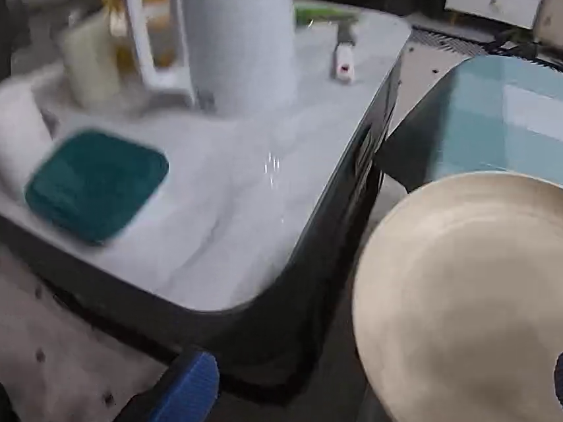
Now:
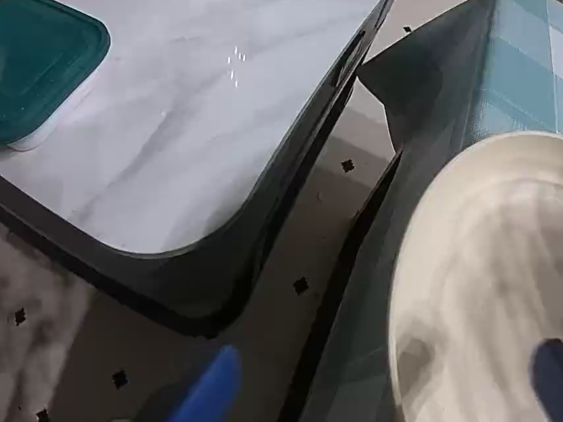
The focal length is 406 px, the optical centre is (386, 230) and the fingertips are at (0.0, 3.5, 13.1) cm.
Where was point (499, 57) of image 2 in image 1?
[454, 123]
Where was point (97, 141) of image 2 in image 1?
[169, 235]
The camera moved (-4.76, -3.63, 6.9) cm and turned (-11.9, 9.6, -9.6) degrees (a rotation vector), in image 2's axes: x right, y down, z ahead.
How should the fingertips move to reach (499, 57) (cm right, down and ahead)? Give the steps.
In image 1: (454, 123)
Lens distortion: too large to triangulate
Depth ≈ 23.5 cm
Right of the camera ≈ 7.2 cm
Down from the camera ≈ -11.0 cm
From the fingertips = (right, down, depth) - fingertips = (7.2, -11.0, 23.5) - (0.0, 3.5, 13.1) = (7.2, -14.5, 10.4) cm
Would the fingertips close on that exact spot? no
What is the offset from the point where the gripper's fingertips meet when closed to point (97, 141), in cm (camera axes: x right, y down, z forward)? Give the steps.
In image 1: (169, 235)
Lens distortion: too large to triangulate
Depth ≈ 20.8 cm
Right of the camera ≈ -18.6 cm
Down from the camera ≈ -5.8 cm
From the fingertips = (right, down, depth) - fingertips = (-18.6, -5.8, 20.8) - (0.0, 3.5, 13.1) = (-18.6, -9.3, 7.7) cm
Would the fingertips close on that exact spot? no
